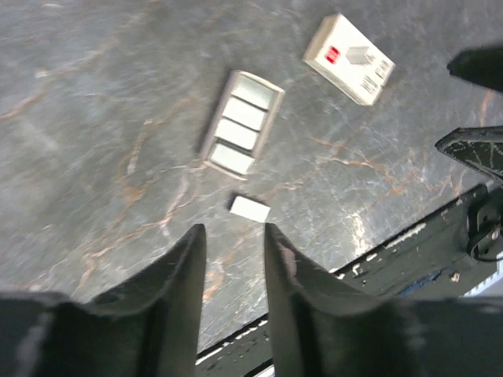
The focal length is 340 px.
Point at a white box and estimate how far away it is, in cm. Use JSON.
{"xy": [342, 55], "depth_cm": 20.5}
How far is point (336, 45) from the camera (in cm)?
20.2
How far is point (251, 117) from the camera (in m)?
0.205
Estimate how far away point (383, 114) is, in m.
0.250
